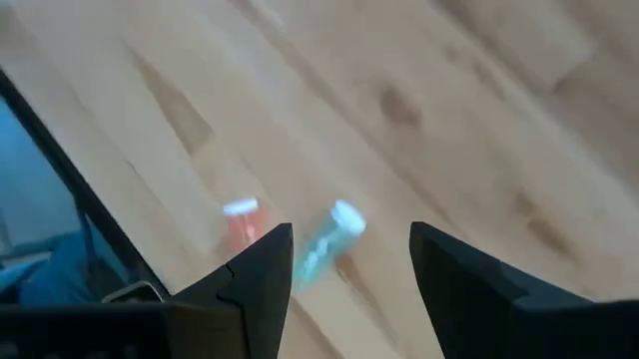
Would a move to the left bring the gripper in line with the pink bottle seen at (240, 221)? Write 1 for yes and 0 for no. 1
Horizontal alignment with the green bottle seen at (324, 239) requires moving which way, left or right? Left, judging by the image.
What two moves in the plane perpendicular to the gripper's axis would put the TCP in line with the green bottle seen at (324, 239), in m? Shift 0.012 m left and 0.073 m down.
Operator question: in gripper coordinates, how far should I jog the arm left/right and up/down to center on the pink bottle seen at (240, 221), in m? It's 0.081 m left and 0.069 m down.
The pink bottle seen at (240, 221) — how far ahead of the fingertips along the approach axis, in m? Roughly 0.139 m.
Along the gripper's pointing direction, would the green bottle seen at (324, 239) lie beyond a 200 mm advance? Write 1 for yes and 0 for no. 0
